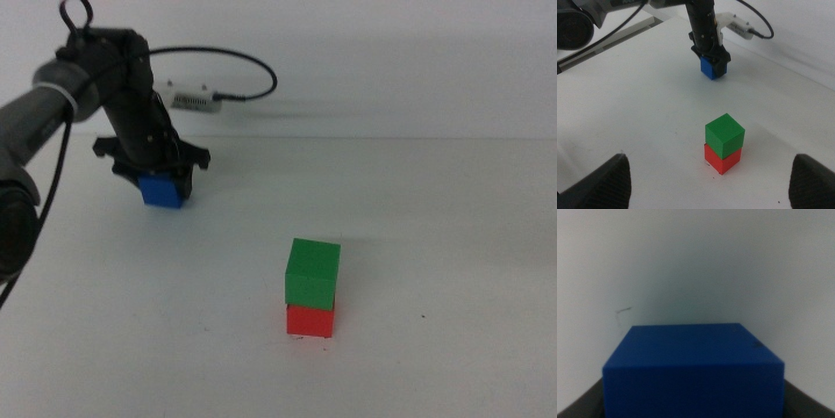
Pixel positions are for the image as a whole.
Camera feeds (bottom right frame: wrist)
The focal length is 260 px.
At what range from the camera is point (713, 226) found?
13.8cm

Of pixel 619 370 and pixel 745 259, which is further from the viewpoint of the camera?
pixel 745 259

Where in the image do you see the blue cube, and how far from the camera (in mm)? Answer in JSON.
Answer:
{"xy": [692, 368], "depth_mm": 83}

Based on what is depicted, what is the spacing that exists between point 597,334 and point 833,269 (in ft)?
0.443

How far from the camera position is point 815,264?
0.146m

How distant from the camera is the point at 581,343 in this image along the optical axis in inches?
5.78

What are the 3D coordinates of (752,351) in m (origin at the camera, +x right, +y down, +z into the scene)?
(0.021, 0.014, 0.098)

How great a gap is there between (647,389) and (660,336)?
42mm

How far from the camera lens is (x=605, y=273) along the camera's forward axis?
0.140 meters

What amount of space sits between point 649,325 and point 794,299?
8.1 centimetres

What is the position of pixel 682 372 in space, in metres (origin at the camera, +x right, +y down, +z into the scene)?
(-0.004, 0.019, 0.083)

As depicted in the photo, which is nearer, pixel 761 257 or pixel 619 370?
pixel 619 370

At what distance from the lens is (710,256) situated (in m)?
0.141

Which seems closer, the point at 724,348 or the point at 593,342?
the point at 724,348

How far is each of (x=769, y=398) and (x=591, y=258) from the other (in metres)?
0.111

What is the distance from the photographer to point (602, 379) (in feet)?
0.324

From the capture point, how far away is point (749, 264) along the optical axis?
14.3 centimetres

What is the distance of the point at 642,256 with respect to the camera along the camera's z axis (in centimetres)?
13.9
